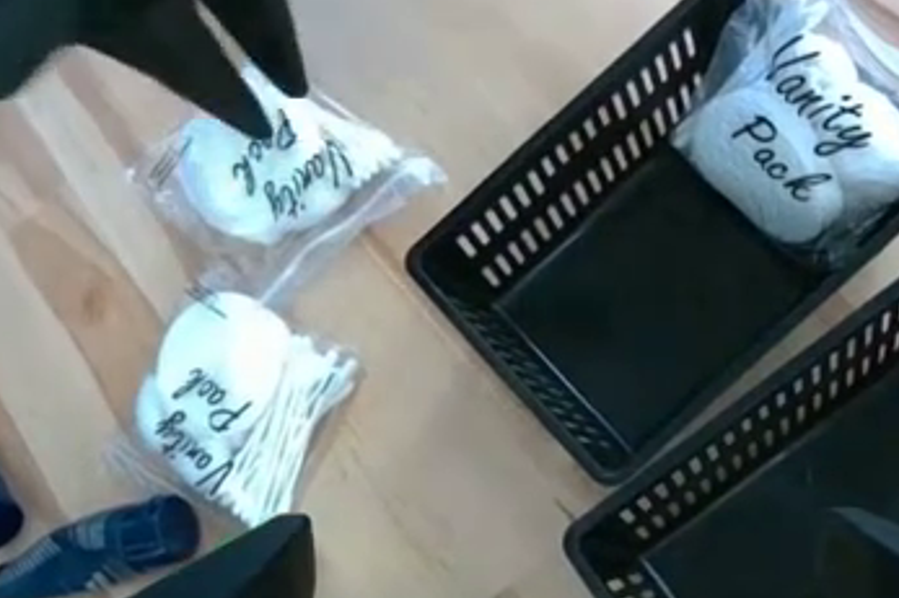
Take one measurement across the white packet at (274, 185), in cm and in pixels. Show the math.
Real span ~ 9.2 cm
Endpoints: (203, 249), (352, 117)
Apparent span = sqrt((352 - 203)**2 + (249 - 117)**2) = 199 px
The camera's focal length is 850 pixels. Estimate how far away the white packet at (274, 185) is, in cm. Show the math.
Depth = focal length * real span / apparent span = 850 * 9.2 / 199 = 39.3 cm
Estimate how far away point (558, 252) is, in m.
0.340
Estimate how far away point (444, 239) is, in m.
0.300
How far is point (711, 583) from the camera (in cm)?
29.9
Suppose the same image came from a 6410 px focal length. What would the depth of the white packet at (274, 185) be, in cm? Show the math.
Depth = focal length * real span / apparent span = 6410 * 9.2 / 199 = 296.3 cm
